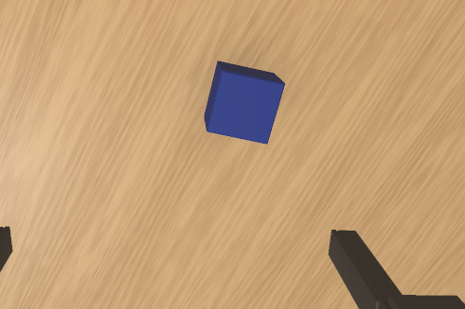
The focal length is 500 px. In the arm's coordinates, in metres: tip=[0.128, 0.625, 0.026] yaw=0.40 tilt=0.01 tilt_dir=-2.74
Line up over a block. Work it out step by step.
Block: at (242, 102)
Spot straight below the gripper: (173, 140)
Error right in the picture ≈ 0.031 m
Error up in the picture ≈ 0.027 m
Picture right, in the arm's axes = (cos(yaw), sin(yaw)) = (cos(0.40), sin(0.40)) = (0.921, 0.389)
Picture up, in the arm's axes = (-sin(yaw), cos(yaw)) = (-0.389, 0.921)
Move = error right · picture right + error up · picture up = 0.031 · (0.921, 0.389) + 0.027 · (-0.389, 0.921) = (0.018, 0.037) m
Target = tip + move = (0.128, 0.625) + (0.018, 0.037) = (0.146, 0.662) m
Length of the move = √(0.018² + 0.037²) = 0.041 m
Lined up before the move (within 0.02 m)? 0.041 ≥ 0.02, so no
